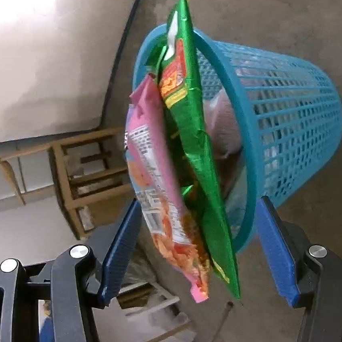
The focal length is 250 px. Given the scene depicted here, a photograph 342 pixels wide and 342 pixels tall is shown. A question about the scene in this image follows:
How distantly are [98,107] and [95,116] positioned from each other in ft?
0.440

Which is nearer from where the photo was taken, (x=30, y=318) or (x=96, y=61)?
(x=30, y=318)

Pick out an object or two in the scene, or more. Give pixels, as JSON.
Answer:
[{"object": "basket", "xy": [292, 120]}]

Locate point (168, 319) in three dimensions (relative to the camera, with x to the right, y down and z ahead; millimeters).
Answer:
(-43, 1012, 1457)

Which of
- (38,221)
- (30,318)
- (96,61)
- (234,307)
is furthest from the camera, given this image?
(38,221)

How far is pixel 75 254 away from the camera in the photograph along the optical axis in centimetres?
7.8

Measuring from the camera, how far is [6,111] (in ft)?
3.950

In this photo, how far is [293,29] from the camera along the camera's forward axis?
0.271 meters

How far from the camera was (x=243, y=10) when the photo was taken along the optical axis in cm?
34.1

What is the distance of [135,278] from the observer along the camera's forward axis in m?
1.737

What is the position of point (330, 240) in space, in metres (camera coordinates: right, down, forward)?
(0.241, 0.116, 0.312)

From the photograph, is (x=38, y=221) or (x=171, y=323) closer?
(x=171, y=323)

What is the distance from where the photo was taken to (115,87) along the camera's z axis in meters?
1.213

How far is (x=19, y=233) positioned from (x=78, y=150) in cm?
136.9

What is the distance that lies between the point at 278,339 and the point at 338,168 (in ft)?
1.655

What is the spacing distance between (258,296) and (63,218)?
2.286m

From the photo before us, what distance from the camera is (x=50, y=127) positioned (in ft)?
5.336

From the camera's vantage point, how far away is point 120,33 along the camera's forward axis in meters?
0.895
